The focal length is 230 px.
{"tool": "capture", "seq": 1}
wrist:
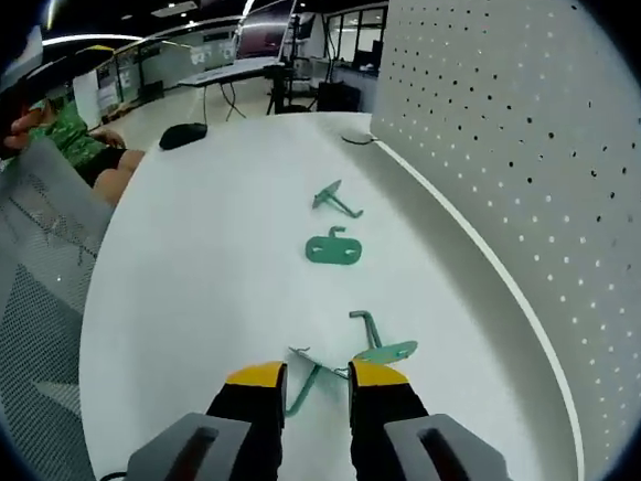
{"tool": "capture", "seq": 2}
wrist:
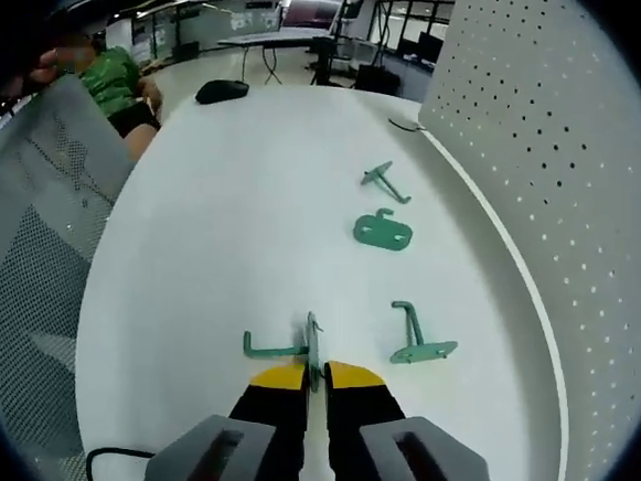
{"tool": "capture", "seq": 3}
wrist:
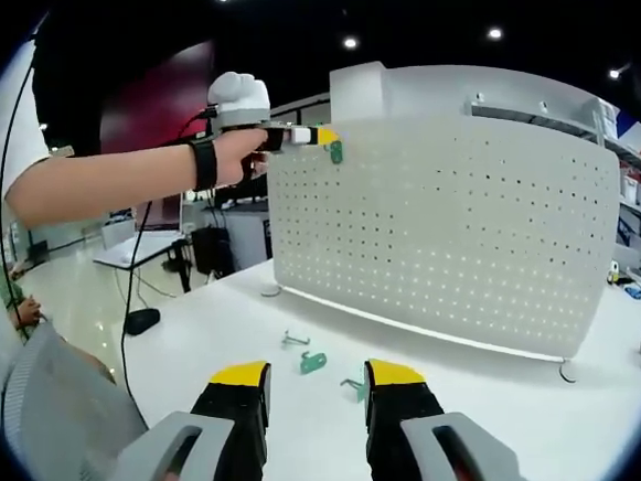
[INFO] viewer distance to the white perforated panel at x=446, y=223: 32.0 cm
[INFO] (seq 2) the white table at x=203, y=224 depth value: 16.7 cm
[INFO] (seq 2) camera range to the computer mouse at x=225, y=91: 32.5 cm
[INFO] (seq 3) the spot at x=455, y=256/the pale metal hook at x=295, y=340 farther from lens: the pale metal hook at x=295, y=340
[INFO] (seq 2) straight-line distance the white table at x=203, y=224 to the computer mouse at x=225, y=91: 30.7 cm
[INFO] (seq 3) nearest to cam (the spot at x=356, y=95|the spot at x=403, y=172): the spot at x=403, y=172
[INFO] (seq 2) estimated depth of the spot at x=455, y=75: 23.4 cm
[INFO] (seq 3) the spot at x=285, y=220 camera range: 51.8 cm
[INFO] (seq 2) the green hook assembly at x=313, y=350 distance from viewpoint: 11.3 cm
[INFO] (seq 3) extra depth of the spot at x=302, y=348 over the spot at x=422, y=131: 5.3 cm
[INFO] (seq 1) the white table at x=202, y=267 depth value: 17.8 cm
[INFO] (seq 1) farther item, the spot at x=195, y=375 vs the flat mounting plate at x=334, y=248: the flat mounting plate at x=334, y=248
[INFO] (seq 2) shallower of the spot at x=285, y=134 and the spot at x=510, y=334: the spot at x=510, y=334
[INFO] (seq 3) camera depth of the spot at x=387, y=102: 238.8 cm
